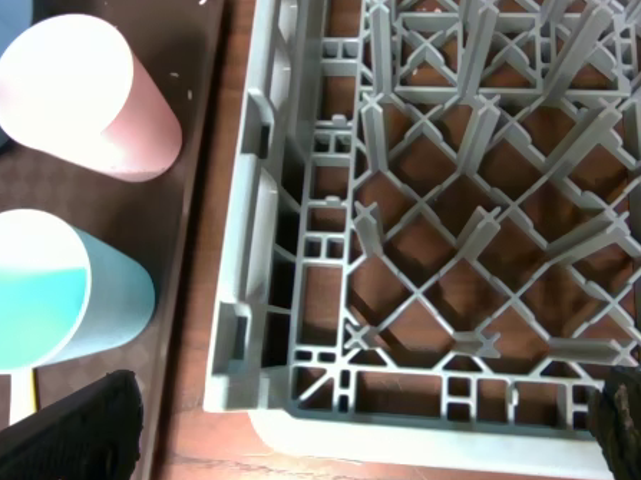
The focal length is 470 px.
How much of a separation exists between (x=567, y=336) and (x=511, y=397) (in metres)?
0.05

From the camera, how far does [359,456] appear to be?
24.1 centimetres

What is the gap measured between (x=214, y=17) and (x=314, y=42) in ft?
0.30

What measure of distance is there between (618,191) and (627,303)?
2.70 inches

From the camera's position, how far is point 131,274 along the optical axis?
0.28 m

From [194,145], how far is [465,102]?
18.2cm

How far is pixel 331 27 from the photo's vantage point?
0.33 m

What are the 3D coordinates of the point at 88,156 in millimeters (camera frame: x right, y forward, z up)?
(-125, 263, 45)

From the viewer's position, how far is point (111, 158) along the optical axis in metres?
0.27

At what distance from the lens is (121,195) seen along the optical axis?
1.068ft

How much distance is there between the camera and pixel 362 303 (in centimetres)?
28.5

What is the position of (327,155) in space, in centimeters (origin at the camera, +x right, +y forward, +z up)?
(0.5, 29.1, 5.3)

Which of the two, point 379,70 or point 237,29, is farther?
point 237,29

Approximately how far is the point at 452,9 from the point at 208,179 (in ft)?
0.65

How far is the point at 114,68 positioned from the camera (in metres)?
0.26

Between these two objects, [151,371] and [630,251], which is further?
[151,371]

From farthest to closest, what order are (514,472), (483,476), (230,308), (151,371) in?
(151,371) > (483,476) > (514,472) > (230,308)

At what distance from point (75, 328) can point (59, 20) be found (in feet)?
0.54

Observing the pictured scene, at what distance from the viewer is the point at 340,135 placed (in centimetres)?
29.4

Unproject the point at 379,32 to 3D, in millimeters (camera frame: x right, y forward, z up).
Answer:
(31, 237, 107)

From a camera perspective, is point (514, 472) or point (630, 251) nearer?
point (514, 472)

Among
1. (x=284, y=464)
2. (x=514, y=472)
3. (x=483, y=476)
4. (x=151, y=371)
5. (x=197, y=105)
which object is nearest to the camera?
(x=514, y=472)

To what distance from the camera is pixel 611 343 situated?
0.23m
